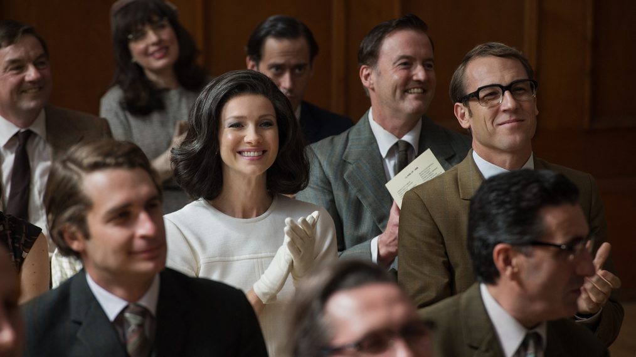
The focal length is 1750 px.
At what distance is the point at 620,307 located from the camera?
5.07 meters

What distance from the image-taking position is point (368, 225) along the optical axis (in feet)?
19.8

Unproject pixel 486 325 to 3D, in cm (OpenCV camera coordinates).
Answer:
(35, 31, 368)

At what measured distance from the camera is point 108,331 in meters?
3.42

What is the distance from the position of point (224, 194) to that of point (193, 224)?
0.69ft

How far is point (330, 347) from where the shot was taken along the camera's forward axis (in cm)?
288

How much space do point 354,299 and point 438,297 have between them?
6.20ft

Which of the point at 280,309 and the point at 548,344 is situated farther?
the point at 280,309

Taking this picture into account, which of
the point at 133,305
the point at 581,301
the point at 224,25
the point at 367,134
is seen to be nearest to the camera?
the point at 133,305

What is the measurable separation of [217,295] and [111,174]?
0.39 metres

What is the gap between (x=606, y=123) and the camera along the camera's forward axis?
32.1 feet

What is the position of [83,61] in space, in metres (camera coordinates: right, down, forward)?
(-1.24, -0.62, 9.24)

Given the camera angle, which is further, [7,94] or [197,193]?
[7,94]

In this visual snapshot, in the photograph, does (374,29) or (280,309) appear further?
(374,29)

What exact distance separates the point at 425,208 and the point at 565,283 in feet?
4.38

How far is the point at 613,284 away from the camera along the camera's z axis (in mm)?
4570

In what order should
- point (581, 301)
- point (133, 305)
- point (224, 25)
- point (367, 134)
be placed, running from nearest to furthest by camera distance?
1. point (133, 305)
2. point (581, 301)
3. point (367, 134)
4. point (224, 25)

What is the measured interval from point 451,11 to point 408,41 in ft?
9.63

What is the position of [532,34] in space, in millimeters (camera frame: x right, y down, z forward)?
(1164, -780, 9492)

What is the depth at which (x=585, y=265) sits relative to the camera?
3.70m

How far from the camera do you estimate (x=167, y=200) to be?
7.39m

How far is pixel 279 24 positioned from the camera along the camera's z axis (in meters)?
7.61

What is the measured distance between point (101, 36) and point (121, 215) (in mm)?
5871
